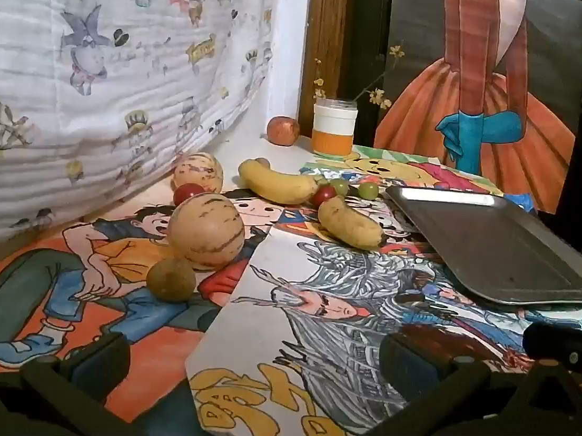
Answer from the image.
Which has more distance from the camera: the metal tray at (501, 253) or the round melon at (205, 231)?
The metal tray.
